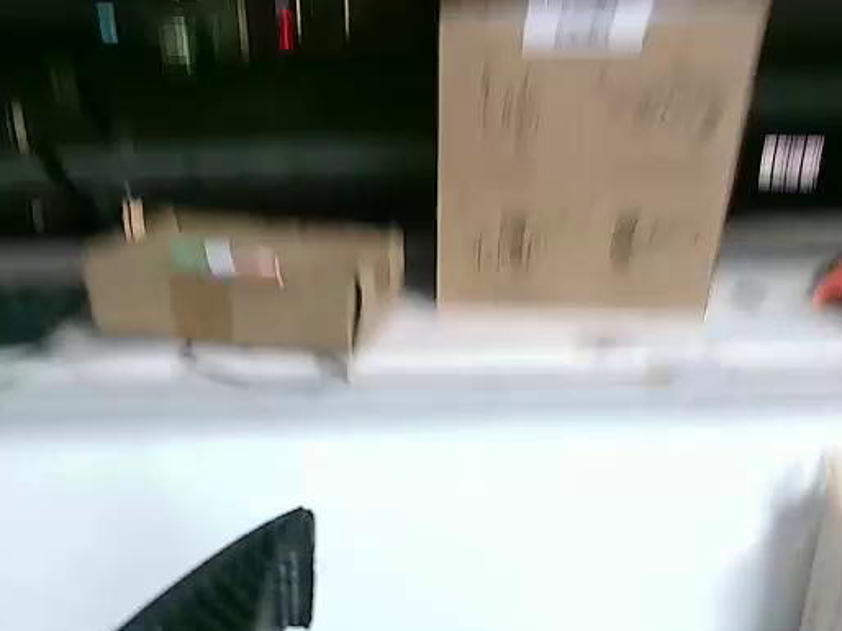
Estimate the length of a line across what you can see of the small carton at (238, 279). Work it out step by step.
Physical size ≈ 20.2 cm
Edges: (83, 267), (398, 292)
Size in pixels = sqrt((398 - 83)^2 + (292 - 267)^2) = 316 px
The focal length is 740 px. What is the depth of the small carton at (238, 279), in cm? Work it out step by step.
Depth = focal length * physical size / size in pixels = 740 * 20.2 / 316 = 47.3 cm
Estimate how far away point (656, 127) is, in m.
0.441
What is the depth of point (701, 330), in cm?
47.5
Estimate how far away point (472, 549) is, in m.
0.559
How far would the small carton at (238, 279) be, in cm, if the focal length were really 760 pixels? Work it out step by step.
Depth = focal length * physical size / size in pixels = 760 * 20.2 / 316 = 48.6 cm
